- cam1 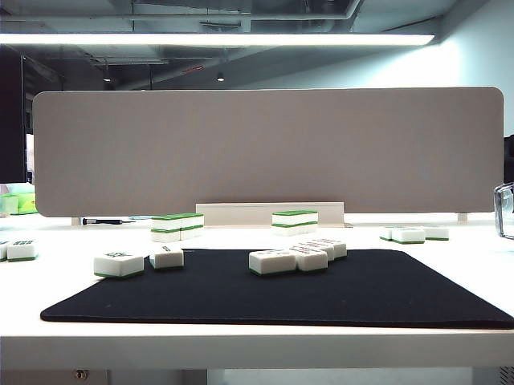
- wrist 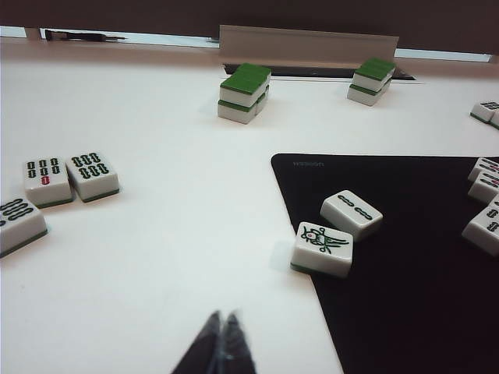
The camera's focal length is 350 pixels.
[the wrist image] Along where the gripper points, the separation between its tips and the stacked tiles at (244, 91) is 39 centimetres.
